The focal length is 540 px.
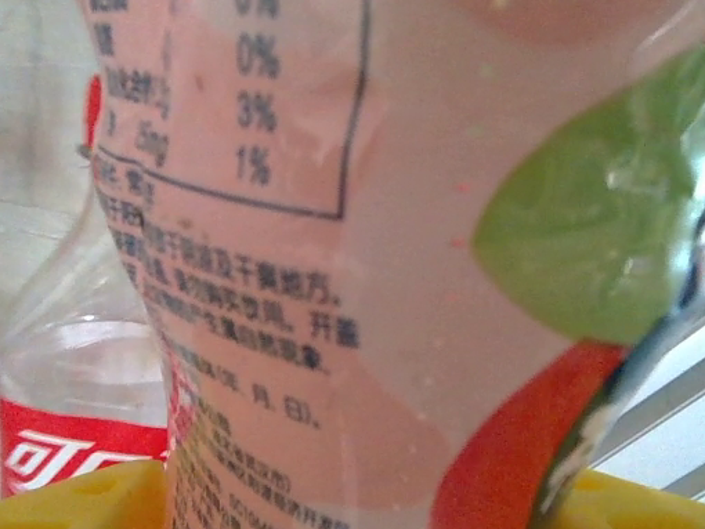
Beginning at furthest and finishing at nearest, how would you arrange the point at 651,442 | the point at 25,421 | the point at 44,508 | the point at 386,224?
the point at 651,442 > the point at 25,421 > the point at 44,508 > the point at 386,224

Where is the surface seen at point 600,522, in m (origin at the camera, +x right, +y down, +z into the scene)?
(0.031, 0.032, 0.067)

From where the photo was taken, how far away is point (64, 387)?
0.437ft

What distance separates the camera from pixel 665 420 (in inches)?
6.64

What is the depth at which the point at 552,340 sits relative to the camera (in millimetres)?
47

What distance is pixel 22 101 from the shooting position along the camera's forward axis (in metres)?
0.171

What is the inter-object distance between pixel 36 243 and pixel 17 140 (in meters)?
0.035

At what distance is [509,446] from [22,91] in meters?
0.185

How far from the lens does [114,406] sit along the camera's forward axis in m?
0.134

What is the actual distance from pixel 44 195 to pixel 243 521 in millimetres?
164

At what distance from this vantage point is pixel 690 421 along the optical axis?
6.60 inches

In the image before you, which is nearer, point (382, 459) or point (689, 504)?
point (382, 459)

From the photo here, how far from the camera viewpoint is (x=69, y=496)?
0.234 feet

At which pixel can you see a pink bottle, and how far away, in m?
(310, 224), 0.045 m

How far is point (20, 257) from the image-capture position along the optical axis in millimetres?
187

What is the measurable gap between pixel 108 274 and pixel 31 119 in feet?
0.183

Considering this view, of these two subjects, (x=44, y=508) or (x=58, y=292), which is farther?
(x=58, y=292)

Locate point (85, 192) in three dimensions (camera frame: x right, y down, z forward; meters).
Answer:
(-0.089, -0.024, 0.177)
